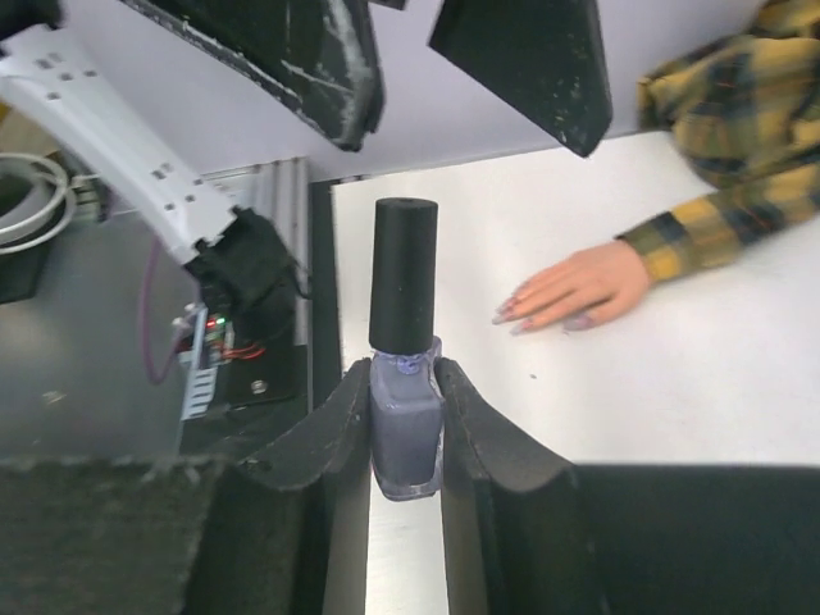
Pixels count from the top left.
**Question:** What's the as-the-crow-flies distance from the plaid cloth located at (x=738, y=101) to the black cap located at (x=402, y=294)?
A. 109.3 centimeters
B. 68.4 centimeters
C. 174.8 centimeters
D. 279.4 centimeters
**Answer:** B

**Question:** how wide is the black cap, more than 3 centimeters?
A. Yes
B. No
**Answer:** B

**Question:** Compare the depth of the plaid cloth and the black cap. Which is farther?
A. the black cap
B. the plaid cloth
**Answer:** B

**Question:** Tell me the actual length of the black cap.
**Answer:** 3.3 centimeters

